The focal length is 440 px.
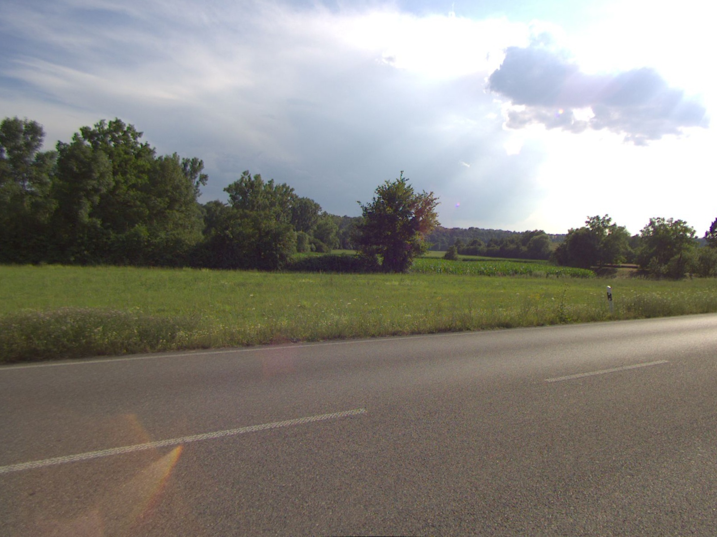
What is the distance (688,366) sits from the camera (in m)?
6.77

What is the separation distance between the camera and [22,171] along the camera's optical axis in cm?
3974

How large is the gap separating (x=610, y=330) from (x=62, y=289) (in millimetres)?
15921

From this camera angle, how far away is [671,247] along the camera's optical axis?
67.2 metres

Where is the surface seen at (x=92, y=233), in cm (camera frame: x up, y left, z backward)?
(265, 2096, -3590)

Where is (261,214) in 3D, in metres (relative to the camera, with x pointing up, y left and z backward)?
(4.57, 8.40, -38.97)

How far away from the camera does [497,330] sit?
10.1m

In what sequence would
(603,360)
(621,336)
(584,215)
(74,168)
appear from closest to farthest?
(603,360) → (621,336) → (74,168) → (584,215)

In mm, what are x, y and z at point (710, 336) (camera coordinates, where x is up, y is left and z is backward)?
(-1516, -8193, -9900)

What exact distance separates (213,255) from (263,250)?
14.4ft

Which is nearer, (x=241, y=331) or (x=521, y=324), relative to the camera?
(x=241, y=331)

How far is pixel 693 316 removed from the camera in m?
14.2

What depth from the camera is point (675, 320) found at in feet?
42.5

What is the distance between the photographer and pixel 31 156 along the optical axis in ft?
130

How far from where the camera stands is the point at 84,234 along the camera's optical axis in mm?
35462

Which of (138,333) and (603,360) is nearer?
(603,360)

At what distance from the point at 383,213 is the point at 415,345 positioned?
109 ft

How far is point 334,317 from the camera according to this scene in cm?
963

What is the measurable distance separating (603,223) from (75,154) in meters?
74.9

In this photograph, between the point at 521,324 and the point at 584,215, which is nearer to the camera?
the point at 521,324

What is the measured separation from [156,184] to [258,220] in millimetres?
10977

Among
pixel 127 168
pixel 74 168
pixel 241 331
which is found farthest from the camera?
pixel 127 168

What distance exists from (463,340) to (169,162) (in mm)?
39047
